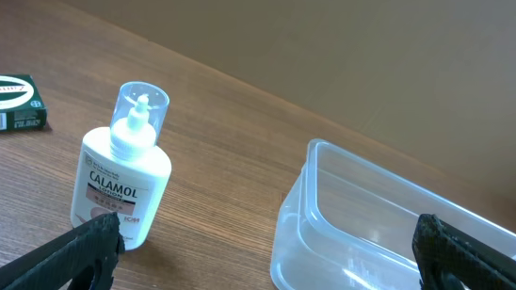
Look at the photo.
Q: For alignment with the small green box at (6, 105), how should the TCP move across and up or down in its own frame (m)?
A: 0.241 meters left; 0.037 meters down
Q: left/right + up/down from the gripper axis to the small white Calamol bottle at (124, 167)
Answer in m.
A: 0.092 meters left; 0.040 meters down
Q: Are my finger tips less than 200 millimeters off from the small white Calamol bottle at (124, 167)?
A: Yes
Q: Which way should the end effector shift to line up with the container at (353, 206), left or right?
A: Right
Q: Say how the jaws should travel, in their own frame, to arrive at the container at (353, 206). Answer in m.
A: 0.101 meters right; 0.181 meters down; 0.213 meters forward
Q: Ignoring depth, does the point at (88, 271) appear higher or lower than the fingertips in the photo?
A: Lower
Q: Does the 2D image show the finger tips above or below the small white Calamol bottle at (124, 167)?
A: Below
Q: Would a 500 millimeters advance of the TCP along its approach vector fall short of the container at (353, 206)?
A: No
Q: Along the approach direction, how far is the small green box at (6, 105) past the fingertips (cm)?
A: 18.3 centimeters
